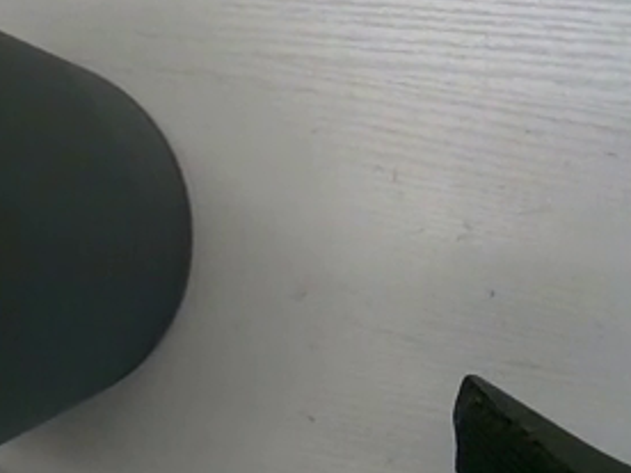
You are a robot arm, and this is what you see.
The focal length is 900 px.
- Distance from camera: which is greater, the surface at (x=104, y=183) or the surface at (x=168, y=117)?
- The surface at (x=168, y=117)
- i need the depth for the surface at (x=170, y=245)
- 36.7 centimeters
- Estimate depth: the surface at (x=593, y=103).
- 35.0 centimeters
- Find out if the surface at (x=364, y=382) is farther than 16 centimeters from the camera
Write 1 for yes and 0 for no.
- 1
- What's the depth to the surface at (x=561, y=213)?
- 35.3 centimeters
- Work out how far the surface at (x=600, y=119) is from the camera's viewpoint.
- 34.9 centimeters
